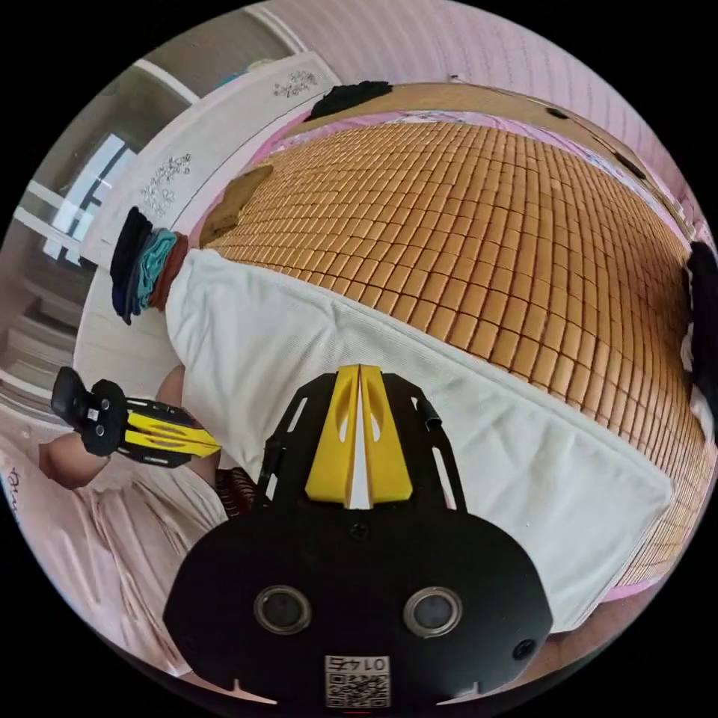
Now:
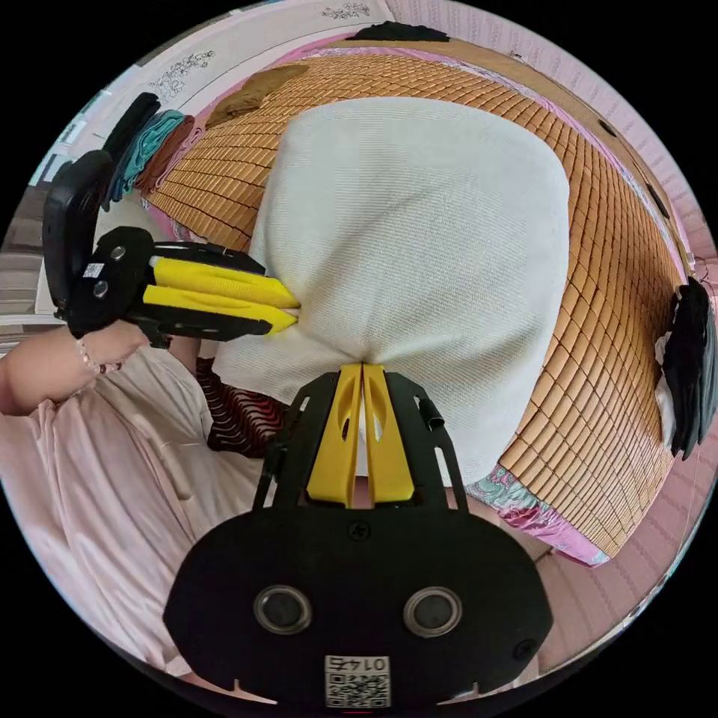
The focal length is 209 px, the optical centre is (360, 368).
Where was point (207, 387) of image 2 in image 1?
[225, 496]
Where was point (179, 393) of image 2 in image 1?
[201, 505]
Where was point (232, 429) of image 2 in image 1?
hidden
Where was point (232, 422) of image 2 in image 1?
hidden
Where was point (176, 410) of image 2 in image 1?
[199, 520]
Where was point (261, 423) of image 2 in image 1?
hidden
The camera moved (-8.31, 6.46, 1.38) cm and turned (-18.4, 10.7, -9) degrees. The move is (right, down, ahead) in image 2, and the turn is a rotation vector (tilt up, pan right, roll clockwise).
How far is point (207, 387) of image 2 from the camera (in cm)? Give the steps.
In image 1: (225, 496)
Lens distortion: too large to triangulate
Depth by eye: about 27.7 cm
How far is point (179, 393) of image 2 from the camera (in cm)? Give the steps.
In image 1: (201, 505)
Lens distortion: too large to triangulate
Depth by eye: about 21.7 cm
